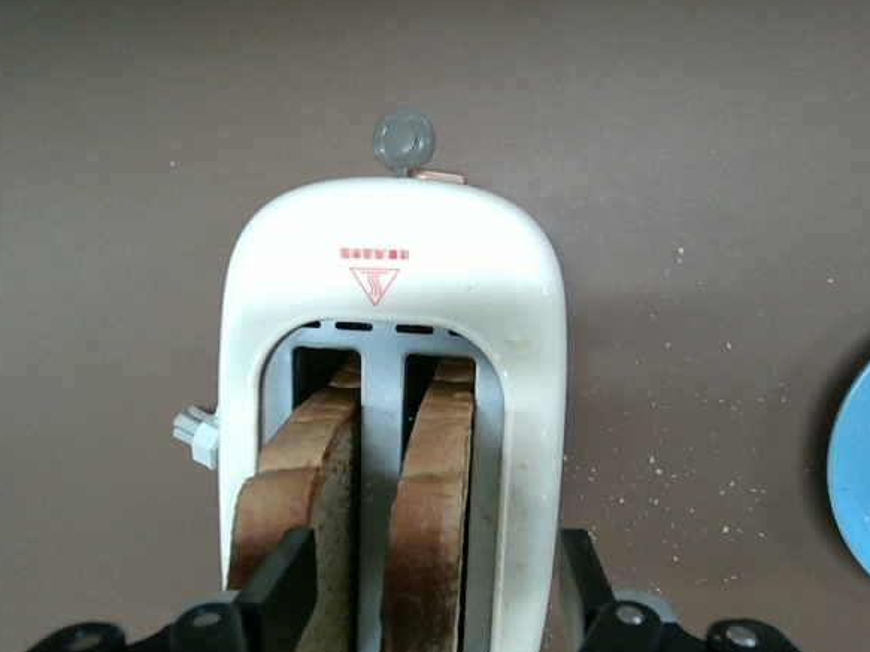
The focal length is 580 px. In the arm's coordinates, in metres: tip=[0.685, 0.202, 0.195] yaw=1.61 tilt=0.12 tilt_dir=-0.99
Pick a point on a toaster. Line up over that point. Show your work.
Toaster: pixel (520, 358)
Spot straight below the gripper: (437, 553)
Offset right in the image ≈ 0.023 m
Offset up in the image ≈ 0.048 m
Image right, in the arm's axes = (cos(yaw), sin(yaw)) = (cos(1.61), sin(1.61)) = (-0.039, 0.999)
Image up, in the arm's axes = (-sin(yaw), cos(yaw)) = (-0.999, -0.039)
Move = offset right × image right + offset up × image up = 0.023 × (-0.039, 0.999) + 0.048 × (-0.999, -0.039) = (-0.049, 0.021) m
Goal = tip + move = (0.685, 0.202) + (-0.049, 0.021) = (0.636, 0.223) m
Distance to move = √((-0.049)² + 0.021²) = 0.053 m
Lined up already (within 0.02 m)? 0.053 ≥ 0.02, so no
